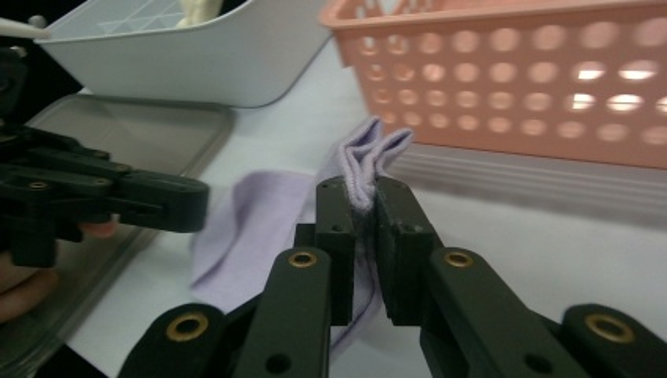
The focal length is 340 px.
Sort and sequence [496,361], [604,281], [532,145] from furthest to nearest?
[532,145], [604,281], [496,361]

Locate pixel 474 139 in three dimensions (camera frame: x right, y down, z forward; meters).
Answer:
(0.076, -0.027, 0.183)

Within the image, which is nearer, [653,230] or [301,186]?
[653,230]

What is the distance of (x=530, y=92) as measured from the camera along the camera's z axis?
0.147 metres

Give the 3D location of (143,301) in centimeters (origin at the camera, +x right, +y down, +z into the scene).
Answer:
(-11.0, 6.6, 19.9)

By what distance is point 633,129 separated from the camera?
0.141m

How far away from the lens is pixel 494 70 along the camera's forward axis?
14.6cm

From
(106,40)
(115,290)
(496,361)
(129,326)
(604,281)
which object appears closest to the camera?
(496,361)

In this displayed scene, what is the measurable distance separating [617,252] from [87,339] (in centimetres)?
26.9

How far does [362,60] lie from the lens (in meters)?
0.172

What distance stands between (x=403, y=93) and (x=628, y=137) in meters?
0.100

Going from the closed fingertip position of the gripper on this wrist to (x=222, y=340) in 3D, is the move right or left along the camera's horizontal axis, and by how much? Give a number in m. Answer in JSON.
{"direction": "left", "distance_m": 0.026}

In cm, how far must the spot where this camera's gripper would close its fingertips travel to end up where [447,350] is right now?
5.5

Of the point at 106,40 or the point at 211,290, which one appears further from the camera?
the point at 106,40

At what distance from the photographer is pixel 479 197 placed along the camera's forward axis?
0.565 feet

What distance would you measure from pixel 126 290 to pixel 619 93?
269 millimetres

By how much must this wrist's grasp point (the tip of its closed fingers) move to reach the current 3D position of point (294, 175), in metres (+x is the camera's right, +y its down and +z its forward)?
(-0.032, -0.015, 0.097)

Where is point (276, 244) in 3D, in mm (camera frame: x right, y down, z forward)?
(-31, 31, 189)

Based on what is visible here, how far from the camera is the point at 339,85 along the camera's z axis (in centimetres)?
27.4

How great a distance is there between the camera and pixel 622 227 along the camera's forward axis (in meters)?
0.142

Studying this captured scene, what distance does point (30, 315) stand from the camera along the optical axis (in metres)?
0.216

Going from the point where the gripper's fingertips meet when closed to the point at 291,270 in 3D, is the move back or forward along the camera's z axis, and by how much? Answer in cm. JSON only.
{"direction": "back", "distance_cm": 4.9}

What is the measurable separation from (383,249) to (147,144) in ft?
0.959

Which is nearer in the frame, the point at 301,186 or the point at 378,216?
the point at 378,216

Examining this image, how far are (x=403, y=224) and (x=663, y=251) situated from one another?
12.8cm

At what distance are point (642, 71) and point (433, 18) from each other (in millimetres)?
77

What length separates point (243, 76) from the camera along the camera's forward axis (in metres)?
0.262
